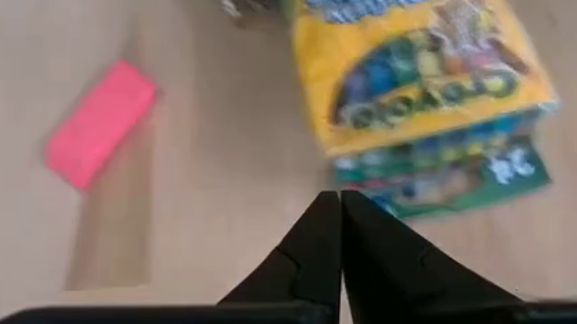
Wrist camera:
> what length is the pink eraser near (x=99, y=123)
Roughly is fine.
5 centimetres
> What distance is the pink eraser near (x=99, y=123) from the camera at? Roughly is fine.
17 centimetres
